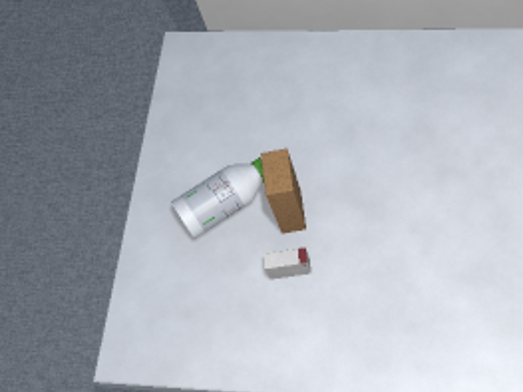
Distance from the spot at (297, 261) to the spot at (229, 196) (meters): 0.12
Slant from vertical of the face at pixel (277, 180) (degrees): 89
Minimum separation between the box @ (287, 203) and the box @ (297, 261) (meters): 0.04
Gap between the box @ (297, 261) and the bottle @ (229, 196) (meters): 0.07
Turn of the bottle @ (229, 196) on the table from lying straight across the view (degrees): 32
